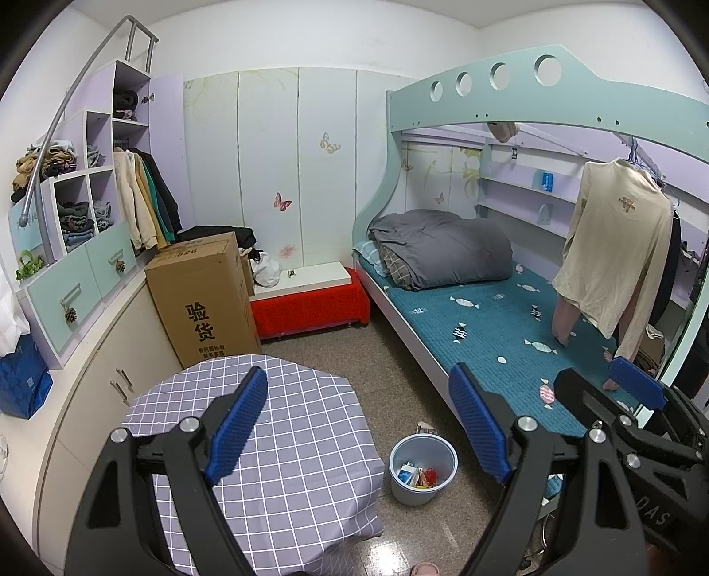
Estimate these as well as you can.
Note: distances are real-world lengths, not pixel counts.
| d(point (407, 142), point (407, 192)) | 38.2cm. |
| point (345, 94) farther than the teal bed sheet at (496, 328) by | 27.7cm. |
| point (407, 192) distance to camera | 191.3cm. |
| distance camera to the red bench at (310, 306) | 170.8cm. |
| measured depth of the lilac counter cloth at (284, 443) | 44.7cm. |
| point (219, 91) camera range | 119.3cm. |
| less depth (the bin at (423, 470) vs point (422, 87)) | The bin at (423, 470). |
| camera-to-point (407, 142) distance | 172.5cm. |
